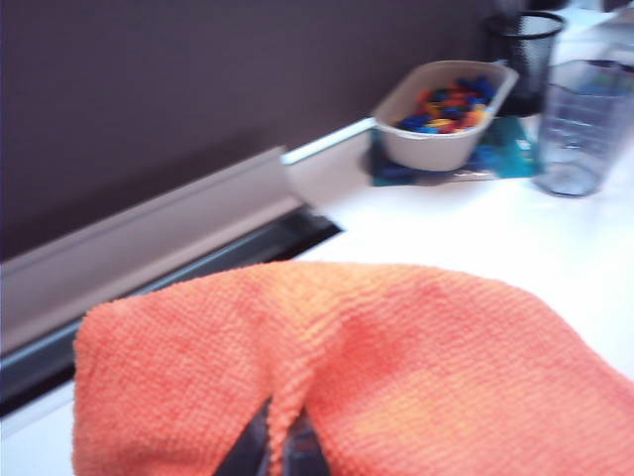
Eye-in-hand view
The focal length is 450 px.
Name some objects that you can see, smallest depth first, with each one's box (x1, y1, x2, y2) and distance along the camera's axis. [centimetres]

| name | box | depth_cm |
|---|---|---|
| clear plastic cup | [533, 60, 634, 196] | 36.5 |
| beige plastic container | [372, 60, 518, 172] | 42.1 |
| teal plastic packet | [369, 116, 538, 186] | 47.0 |
| black mesh pen holder | [483, 11, 565, 116] | 48.7 |

